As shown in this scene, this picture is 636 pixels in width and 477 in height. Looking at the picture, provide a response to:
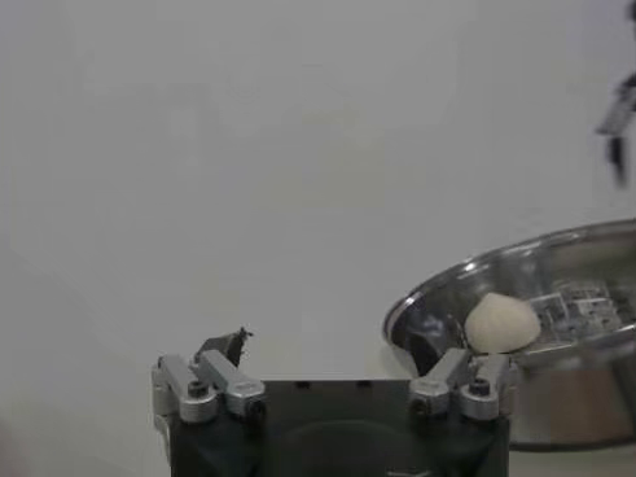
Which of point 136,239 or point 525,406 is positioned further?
point 136,239

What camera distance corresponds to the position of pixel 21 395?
24.93 inches

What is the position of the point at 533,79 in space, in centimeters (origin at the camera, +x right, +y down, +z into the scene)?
(35.2, -26.0, 70.7)

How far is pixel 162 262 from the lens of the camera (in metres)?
0.65

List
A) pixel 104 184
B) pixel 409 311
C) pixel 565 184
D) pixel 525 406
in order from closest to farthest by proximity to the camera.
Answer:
pixel 525 406 → pixel 409 311 → pixel 104 184 → pixel 565 184

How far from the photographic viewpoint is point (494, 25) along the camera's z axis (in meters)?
0.69

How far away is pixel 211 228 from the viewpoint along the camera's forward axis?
25.74 inches

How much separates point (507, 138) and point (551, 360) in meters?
0.53

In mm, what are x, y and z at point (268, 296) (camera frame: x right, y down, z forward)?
(-79, 92, 676)

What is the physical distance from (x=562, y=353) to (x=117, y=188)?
598 mm

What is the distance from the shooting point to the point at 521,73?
0.70 meters

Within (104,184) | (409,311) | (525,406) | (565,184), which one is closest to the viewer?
(525,406)

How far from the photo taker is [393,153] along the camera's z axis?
2.241 ft

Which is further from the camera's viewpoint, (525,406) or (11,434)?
(11,434)

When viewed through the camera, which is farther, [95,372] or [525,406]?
[95,372]

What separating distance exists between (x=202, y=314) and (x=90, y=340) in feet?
0.58

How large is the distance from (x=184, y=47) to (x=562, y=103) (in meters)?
0.61

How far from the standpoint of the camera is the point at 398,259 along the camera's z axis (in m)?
0.70

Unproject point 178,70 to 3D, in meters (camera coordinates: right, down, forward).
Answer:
(-0.209, -0.249, 0.626)

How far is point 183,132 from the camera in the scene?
0.64 metres

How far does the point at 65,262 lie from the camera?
2.059 ft

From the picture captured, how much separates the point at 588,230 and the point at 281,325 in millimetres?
439

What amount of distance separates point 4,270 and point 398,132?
0.64 m
